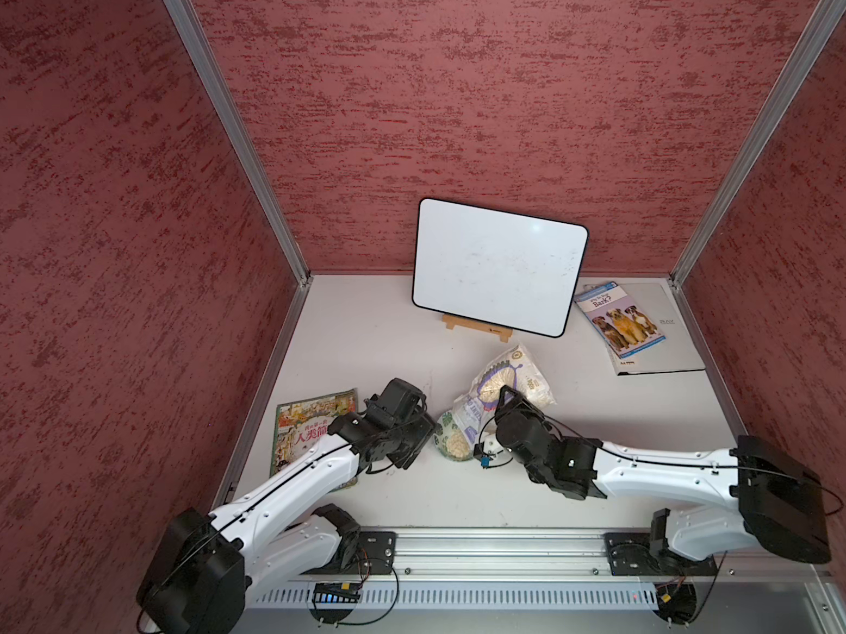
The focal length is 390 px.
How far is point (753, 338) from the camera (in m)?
0.947
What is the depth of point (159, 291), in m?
0.701
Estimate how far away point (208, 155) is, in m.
0.840
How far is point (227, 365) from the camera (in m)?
0.904
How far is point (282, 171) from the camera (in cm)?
100.3
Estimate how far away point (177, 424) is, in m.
0.746
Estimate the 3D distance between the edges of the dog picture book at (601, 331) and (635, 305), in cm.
13.4
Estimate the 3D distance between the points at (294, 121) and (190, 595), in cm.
89.0
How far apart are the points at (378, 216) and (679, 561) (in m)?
1.013
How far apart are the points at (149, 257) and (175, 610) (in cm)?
54.7
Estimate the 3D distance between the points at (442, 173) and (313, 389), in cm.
63.3
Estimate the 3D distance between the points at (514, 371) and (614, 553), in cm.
39.1
